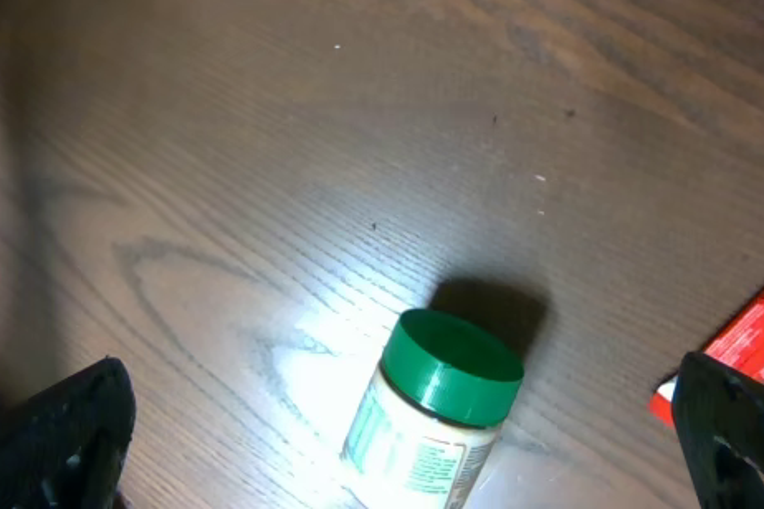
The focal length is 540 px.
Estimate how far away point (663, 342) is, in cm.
26.6
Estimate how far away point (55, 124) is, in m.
0.368
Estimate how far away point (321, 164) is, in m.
0.313
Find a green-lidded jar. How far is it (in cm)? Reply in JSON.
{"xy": [444, 385], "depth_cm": 23.1}
